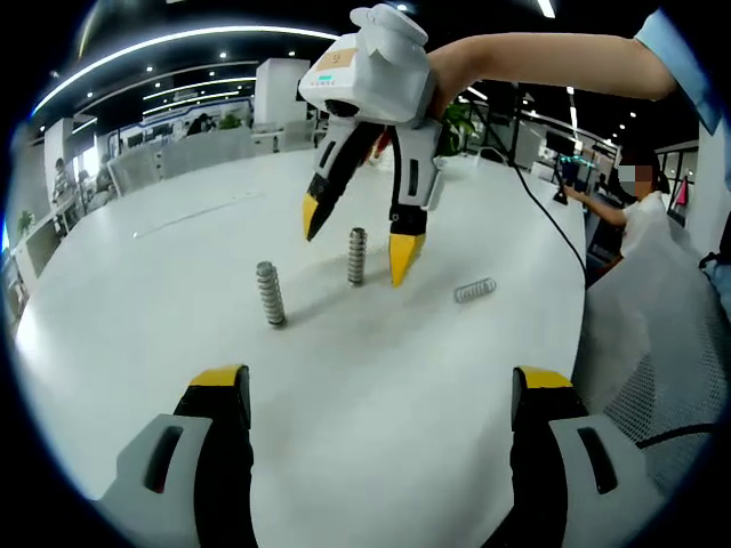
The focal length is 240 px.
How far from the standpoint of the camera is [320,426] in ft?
0.409

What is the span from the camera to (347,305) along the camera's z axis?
22.0cm

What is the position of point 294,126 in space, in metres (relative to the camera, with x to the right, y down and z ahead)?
(-1.106, -1.932, 2.791)

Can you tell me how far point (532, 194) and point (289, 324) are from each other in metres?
0.934

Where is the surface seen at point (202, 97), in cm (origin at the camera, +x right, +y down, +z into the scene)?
(-405.3, -399.2, 352.8)

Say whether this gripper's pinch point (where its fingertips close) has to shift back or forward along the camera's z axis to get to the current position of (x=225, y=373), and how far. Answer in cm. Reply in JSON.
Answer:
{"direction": "back", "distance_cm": 3.2}

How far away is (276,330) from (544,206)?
0.820 metres

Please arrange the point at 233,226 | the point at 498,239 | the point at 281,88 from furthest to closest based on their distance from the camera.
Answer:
the point at 281,88
the point at 498,239
the point at 233,226

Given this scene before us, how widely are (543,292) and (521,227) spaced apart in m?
0.234

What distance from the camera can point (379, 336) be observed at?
7.55 inches

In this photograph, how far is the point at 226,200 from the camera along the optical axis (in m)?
0.434

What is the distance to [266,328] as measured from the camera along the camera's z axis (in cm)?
18.6

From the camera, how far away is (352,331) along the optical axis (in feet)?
0.636

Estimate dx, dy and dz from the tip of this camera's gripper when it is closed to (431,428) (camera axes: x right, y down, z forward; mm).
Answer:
(33, 45, 11)

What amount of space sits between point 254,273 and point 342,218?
177mm

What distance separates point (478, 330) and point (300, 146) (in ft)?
11.535

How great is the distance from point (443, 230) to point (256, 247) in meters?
0.282

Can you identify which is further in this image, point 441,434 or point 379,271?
point 379,271

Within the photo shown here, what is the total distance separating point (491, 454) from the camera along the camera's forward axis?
0.107 meters

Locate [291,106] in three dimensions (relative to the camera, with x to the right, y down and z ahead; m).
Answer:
(-1.828, -3.534, 4.267)

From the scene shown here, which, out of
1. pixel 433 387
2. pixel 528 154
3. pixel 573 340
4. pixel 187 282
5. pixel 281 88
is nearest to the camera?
pixel 433 387

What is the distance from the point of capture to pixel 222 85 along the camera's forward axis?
11.815 feet

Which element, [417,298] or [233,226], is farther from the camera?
[233,226]

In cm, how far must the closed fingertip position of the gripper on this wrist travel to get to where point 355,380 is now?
4.9

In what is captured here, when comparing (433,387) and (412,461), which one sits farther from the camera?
(433,387)

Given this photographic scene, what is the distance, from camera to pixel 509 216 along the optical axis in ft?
1.600

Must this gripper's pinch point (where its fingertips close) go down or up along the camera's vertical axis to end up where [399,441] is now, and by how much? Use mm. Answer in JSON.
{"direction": "down", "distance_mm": 49}
